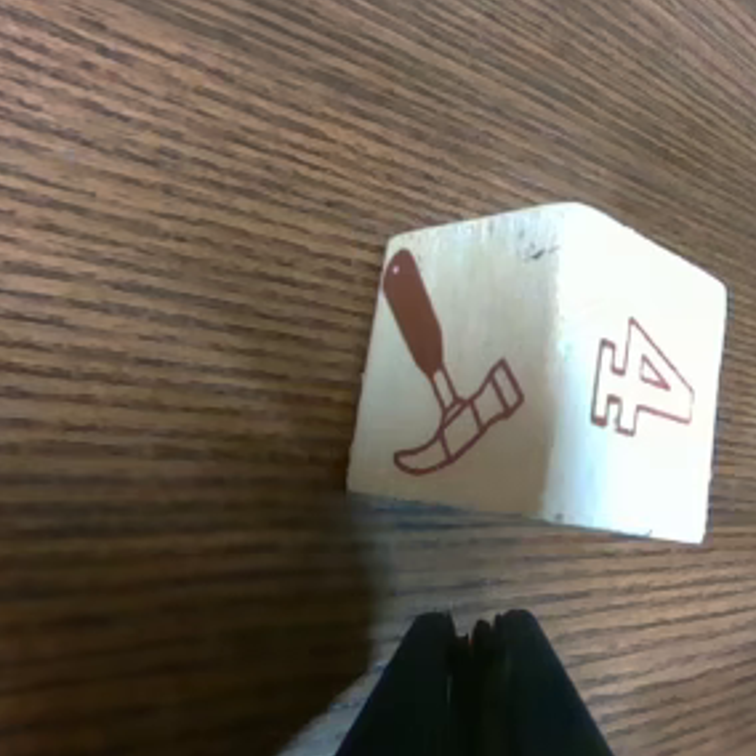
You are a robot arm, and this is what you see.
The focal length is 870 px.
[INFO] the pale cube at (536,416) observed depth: 3 inches
